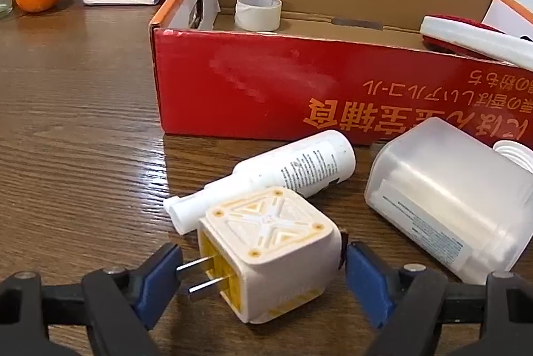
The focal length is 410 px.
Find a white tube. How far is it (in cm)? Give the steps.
Pixel: (295, 165)
Edges: (168, 216), (353, 151)
Size in the image = √((353 - 168)² + (216 - 151)²) = 196 px
True size ≈ 9.7 cm
Depth = focal length · true size / size in the image = 410 · 9.7 / 196 = 20.3 cm
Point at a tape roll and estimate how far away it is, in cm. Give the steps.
Pixel: (258, 12)
Edges: (234, 13), (281, 13)
Size in the image = 281 - 234 = 47 px
True size ≈ 4.6 cm
Depth = focal length · true size / size in the image = 410 · 4.6 / 47 = 40.1 cm
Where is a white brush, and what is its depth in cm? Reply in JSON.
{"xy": [488, 43], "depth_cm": 24.7}
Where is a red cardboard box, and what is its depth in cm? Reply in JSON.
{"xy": [321, 83], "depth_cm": 22.0}
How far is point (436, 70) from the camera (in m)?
0.211
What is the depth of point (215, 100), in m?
0.230
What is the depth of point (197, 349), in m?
0.143
